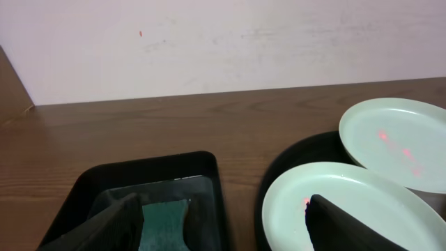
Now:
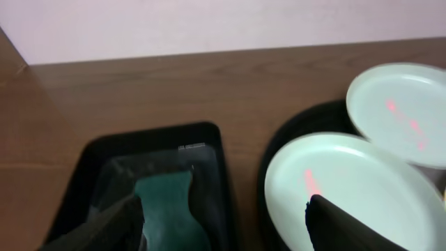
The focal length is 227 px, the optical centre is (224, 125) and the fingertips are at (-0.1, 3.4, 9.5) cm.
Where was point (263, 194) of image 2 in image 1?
[260, 221]
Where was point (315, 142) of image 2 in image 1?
[312, 170]
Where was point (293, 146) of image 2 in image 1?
[290, 174]
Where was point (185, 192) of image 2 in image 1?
[179, 221]
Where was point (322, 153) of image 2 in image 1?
[320, 180]
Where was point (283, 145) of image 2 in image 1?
[280, 174]
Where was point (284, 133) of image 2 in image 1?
[281, 163]
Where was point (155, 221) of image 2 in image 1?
[145, 249]
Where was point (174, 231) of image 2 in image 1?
out of view
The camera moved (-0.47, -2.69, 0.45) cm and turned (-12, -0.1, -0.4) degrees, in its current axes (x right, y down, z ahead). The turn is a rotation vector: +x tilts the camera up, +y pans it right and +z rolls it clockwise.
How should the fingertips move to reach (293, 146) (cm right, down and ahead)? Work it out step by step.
In image 1: (290, 174)
Lens distortion: small
Corrected for the turn = (290, 174) rotated by (12, 0.1, 0.4) degrees = (289, 126)
Shift in y = 126 - 146 = -20 px
Pixels from centre = 126 - 125 = 1 px
Depth = (focal length × move down - pixels from centre × move ahead) / shift = (227 × (-2.69) - 1 × 0.45) / (-20) = (-610.63 - 0.45) / (-20) = -611.08 / (-20) = 30.6 cm
Right of the camera = (x - centre x) × depth / focal length = (293 - 224) × 30.6 / 227 = 9.3 cm
Down from the camera = (y - centre y) × depth / focal length = (146 - 125) × 30.6 / 227 = 2.8 cm
From the fingertips = (right, down, depth) - fingertips = (9.3, 2.8, 30.6) - (-0.1, 3.4, 9.5) = (9.4, -0.6, 21.1) cm
Between the fingers? no
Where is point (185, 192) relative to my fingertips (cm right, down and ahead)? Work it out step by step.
In image 1: (179, 221)
Lens distortion: small
Corrected for the turn = (179, 221) rotated by (12, 0.1, 0.4) degrees = (182, 169)
Shift in y = 169 - 192 = -23 px
Pixels from centre = 169 - 125 = 44 px
Depth = (focal length × move down - pixels from centre × move ahead) / shift = (227 × (-2.69) - 44 × 0.45) / (-23) = (-610.63 - 19.8) / (-23) = -630.43 / (-23) = 27.4 cm
Right of the camera = (x - centre x) × depth / focal length = (185 - 224) × 27.4 / 227 = -4.7 cm
Down from the camera = (y - centre y) × depth / focal length = (192 - 125) × 27.4 / 227 = 8.1 cm
From the fingertips = (right, down, depth) - fingertips = (-4.7, 8.1, 27.4) - (-0.1, 3.4, 9.5) = (-4.6, 4.7, 17.9) cm
Between the fingers? no
